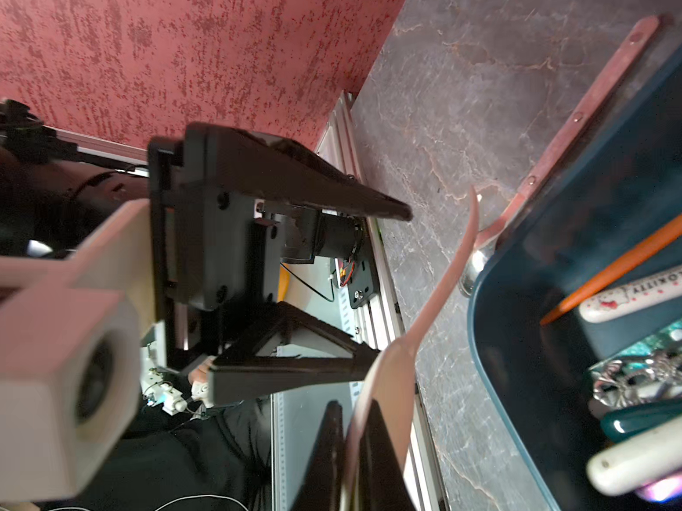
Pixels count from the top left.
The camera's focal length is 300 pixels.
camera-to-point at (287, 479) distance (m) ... 0.645
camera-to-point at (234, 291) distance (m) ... 0.145
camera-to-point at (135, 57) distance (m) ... 0.513
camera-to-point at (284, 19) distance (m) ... 0.489
